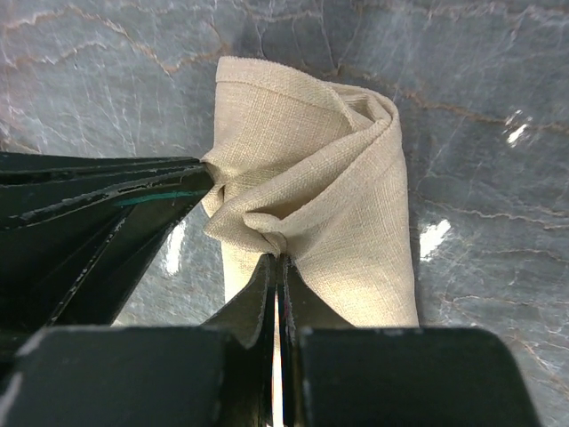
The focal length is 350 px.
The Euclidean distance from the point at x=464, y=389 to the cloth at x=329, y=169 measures 3.8 in.
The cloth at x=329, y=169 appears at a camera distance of 4.8 in.
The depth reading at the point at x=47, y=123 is 9.3 in.
